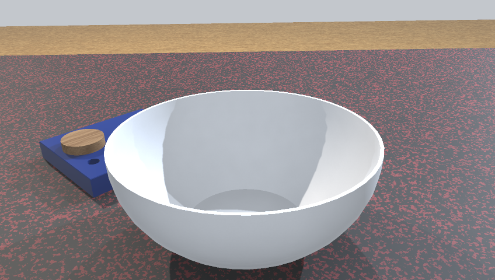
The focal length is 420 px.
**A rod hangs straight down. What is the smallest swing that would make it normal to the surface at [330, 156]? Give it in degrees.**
62°

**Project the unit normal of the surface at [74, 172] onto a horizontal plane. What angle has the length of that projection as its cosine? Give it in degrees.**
0°

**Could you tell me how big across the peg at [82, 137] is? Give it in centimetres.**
3.7 cm

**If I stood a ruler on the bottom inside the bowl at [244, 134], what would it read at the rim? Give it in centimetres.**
6.9 cm

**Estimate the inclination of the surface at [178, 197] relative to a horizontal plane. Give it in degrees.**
37°

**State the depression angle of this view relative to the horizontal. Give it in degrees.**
26°

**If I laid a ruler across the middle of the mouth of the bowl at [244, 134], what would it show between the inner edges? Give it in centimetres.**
16.8 cm

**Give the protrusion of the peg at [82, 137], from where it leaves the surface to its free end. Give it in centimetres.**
0.8 cm

